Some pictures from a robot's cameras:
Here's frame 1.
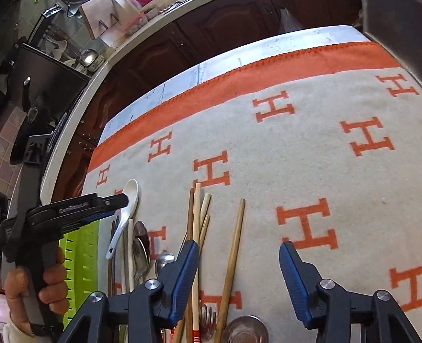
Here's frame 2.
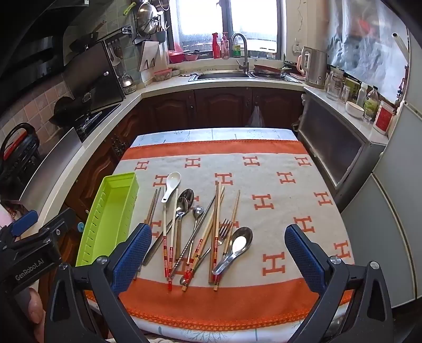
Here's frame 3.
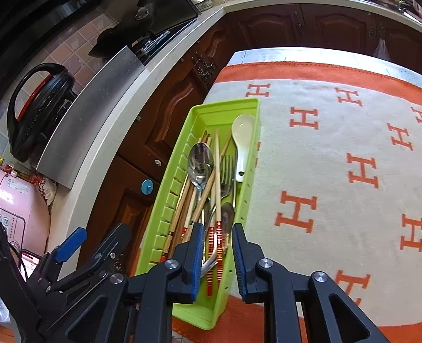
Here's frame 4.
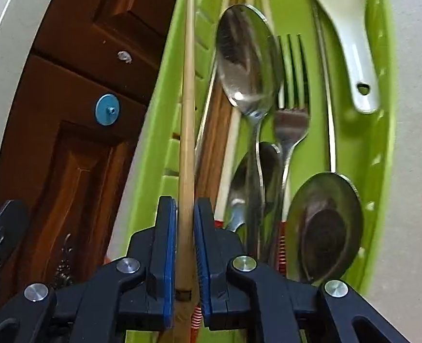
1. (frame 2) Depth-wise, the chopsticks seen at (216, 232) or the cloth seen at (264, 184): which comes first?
the chopsticks
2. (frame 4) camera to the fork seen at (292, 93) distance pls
15.5 cm
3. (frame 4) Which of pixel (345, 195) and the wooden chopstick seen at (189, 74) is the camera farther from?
the wooden chopstick seen at (189, 74)
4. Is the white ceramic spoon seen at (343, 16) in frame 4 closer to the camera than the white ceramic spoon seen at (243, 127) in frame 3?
yes
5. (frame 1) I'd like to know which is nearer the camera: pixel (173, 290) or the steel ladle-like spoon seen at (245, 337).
pixel (173, 290)
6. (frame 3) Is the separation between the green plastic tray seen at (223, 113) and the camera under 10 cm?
no
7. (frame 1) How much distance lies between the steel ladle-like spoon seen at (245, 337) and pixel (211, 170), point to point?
17.6 cm
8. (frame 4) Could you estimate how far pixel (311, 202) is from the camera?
13.3 cm
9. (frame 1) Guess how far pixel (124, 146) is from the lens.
37.7 cm
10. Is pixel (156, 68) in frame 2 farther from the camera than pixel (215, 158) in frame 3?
yes
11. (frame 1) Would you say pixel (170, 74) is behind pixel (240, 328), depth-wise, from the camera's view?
yes
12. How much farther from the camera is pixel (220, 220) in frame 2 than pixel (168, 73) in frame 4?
19.5 cm
